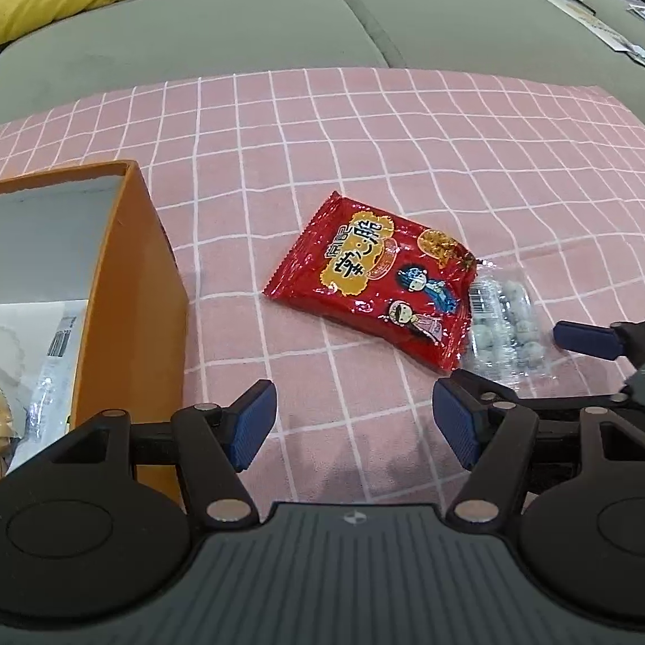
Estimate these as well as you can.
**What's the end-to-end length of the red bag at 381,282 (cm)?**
11.7

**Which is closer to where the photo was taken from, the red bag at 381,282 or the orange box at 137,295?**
orange box

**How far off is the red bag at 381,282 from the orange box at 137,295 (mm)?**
137

